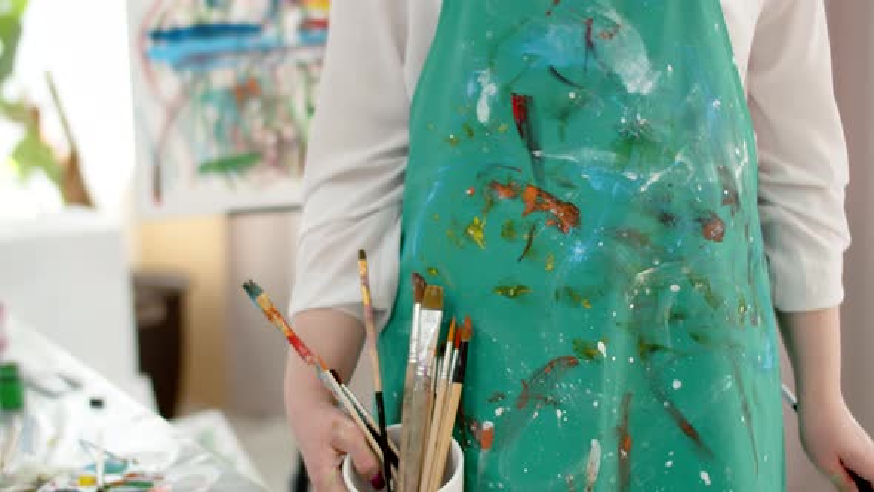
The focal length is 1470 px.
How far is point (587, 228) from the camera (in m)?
1.08
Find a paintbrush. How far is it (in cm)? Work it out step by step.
Pixel: (310, 359)
Endpoints: (248, 282), (387, 479)
Apparent size = √((387 - 248)² + (479 - 282)²) = 241 px
Actual size ≈ 17.5 cm
Distance from the camera = focal length × actual size / apparent size = 1470 × 17.5 / 241 = 106.7 cm
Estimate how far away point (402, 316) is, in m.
1.17
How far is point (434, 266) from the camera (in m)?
1.13
